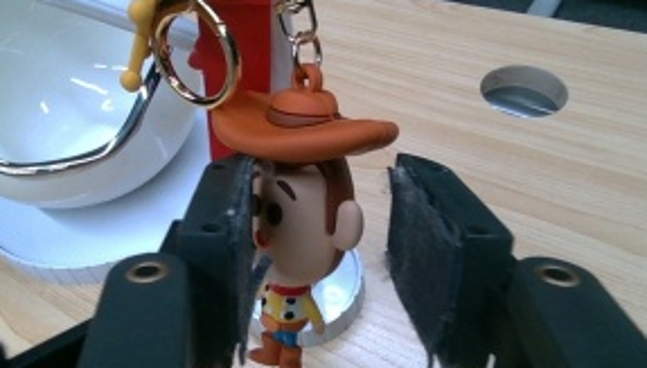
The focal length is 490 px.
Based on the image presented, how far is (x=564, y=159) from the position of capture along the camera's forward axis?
27.4 centimetres

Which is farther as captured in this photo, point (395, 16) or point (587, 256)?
point (395, 16)

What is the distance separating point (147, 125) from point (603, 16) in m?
1.581

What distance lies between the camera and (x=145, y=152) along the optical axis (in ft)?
0.734

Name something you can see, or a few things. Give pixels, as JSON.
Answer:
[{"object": "gold ring", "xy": [195, 59]}]

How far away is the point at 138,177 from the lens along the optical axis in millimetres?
235

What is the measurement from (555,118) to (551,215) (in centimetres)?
7.2

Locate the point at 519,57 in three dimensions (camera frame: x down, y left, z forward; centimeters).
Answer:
(-8.4, -12.9, 33.3)

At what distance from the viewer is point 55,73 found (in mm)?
269

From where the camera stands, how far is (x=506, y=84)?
1.084 feet

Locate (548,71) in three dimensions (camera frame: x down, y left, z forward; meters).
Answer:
(-0.072, -0.143, 0.323)

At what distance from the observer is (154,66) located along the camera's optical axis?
206mm

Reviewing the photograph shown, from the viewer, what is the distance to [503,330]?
0.074m

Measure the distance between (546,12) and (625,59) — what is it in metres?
1.264

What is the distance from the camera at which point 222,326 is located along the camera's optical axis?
76mm

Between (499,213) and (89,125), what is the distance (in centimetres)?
23.1

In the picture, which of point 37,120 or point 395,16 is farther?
point 395,16

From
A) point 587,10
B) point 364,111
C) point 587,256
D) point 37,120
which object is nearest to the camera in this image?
point 587,256
